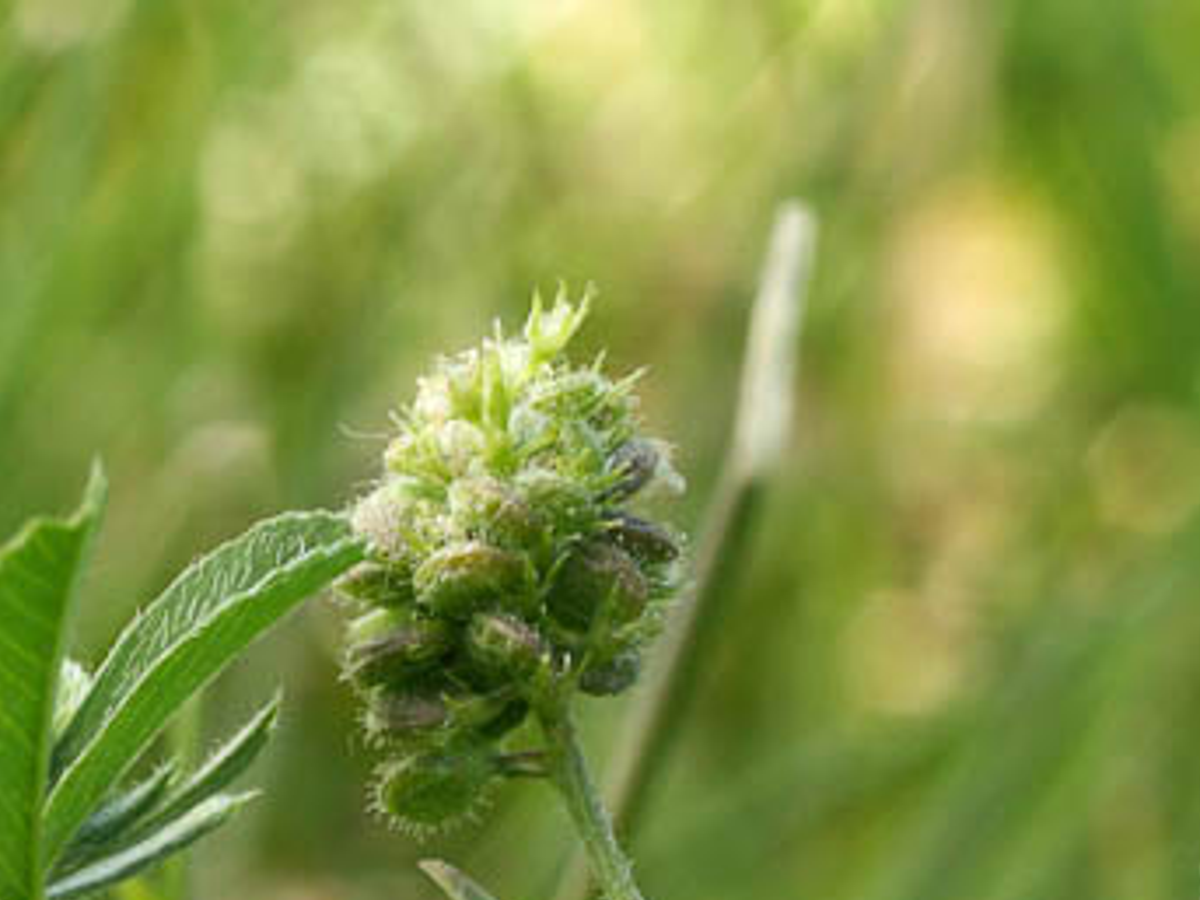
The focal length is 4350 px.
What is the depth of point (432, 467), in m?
0.091
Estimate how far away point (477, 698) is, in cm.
9.1
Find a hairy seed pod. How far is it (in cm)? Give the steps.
Pixel: (502, 558)
Opposite edges: (418, 824), (579, 306)
Size in the image = sqrt((579 - 418)**2 + (824 - 306)**2) = 542 px
True size ~ 1.1 cm
Distance = focal length * true size / size in the image = 4350 * 1.1 / 542 = 8.8 cm
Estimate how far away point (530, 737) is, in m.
0.093
